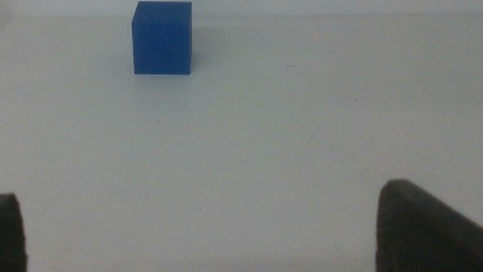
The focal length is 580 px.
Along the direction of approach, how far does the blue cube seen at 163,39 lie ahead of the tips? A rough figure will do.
39 cm

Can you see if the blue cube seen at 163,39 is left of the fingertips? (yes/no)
yes

